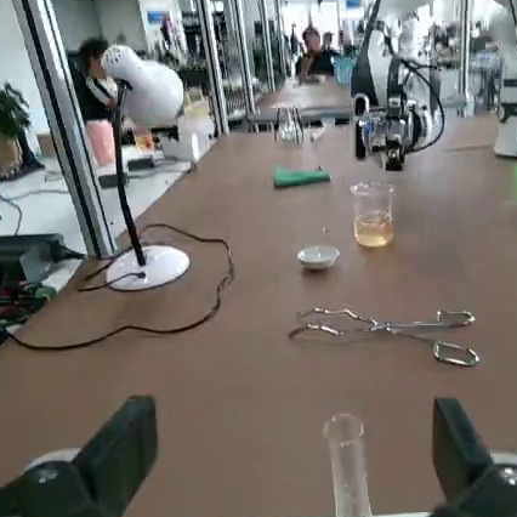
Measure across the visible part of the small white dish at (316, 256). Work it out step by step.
Real span ≈ 6.1 cm
Edge pixels: (299, 258), (336, 258)
Apparent span = 336 - 299 = 37 px
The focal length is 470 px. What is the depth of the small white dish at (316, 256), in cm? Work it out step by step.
Depth = focal length × real span / apparent span = 470 × 6.1 / 37 = 77.5 cm
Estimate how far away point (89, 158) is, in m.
0.834
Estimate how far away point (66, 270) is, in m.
0.854
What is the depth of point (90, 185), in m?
0.840
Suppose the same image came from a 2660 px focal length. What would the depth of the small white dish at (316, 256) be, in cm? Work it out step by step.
Depth = focal length × real span / apparent span = 2660 × 6.1 / 37 = 438.5 cm
